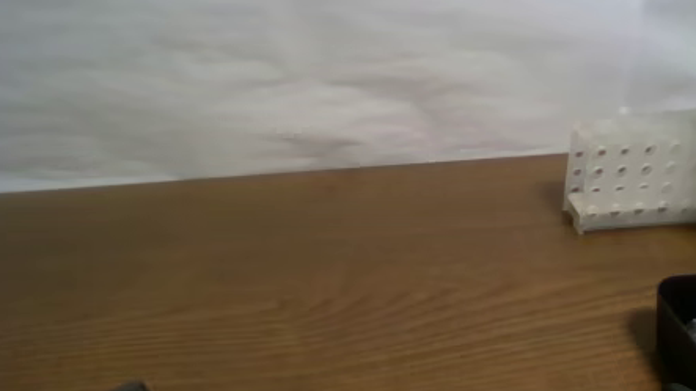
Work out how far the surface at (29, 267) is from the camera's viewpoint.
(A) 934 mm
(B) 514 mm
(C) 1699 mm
B
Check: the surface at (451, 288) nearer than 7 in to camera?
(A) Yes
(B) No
B
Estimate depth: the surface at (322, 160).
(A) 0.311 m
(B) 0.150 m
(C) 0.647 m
C
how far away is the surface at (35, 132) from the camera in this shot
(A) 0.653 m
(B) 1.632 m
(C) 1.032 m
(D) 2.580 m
A
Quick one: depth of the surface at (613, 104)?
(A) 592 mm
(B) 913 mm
A
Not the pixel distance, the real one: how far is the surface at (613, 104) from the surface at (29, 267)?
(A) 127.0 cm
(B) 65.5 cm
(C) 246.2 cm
B
